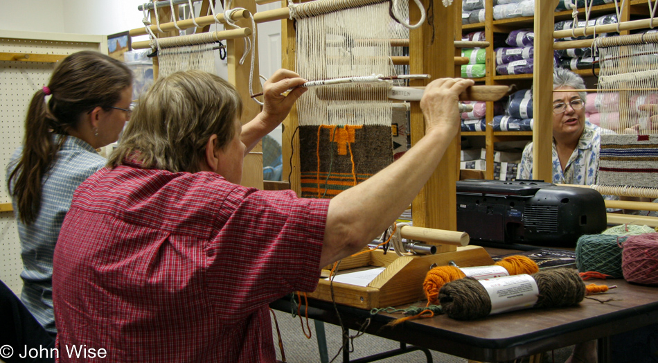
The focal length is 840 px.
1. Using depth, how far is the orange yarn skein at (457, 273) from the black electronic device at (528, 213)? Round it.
Estimated: 0.7 metres.
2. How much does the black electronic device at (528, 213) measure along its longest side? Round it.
Looks like 0.5 metres.
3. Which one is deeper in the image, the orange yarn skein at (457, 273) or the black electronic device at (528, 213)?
That's the black electronic device.
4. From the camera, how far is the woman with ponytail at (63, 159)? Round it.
Roughly 2.1 metres from the viewpoint.
